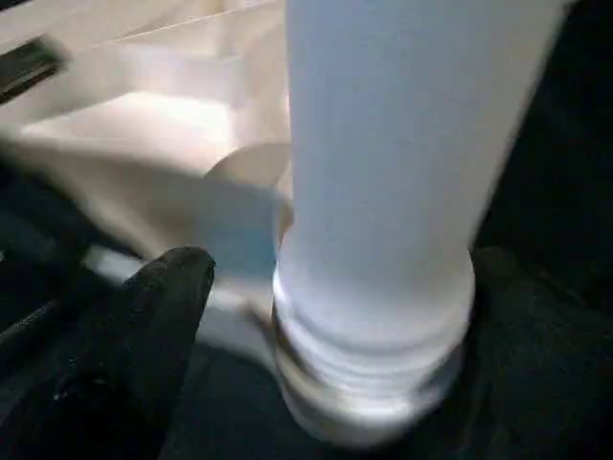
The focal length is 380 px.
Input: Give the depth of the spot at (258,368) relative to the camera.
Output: 14.5 cm
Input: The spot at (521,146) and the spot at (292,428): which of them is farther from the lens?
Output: the spot at (521,146)
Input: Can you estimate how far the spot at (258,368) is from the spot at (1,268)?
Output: 14.1 cm
